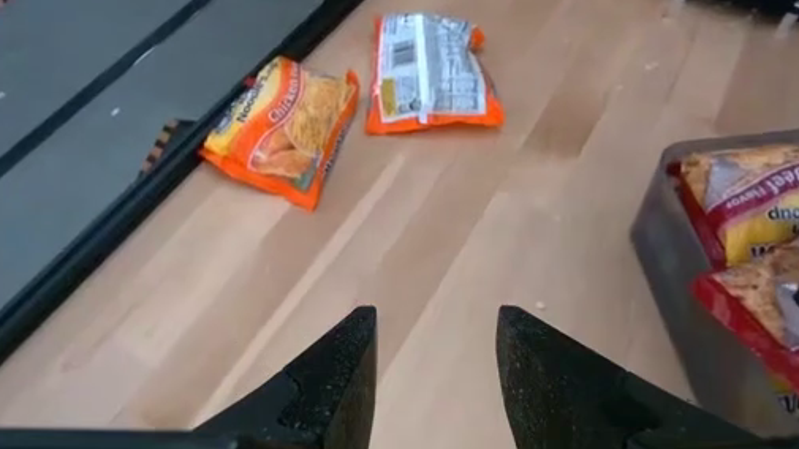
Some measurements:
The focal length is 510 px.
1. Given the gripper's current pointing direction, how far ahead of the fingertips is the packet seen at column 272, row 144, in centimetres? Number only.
32.8
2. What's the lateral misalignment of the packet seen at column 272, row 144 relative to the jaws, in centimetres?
10.6 to the left
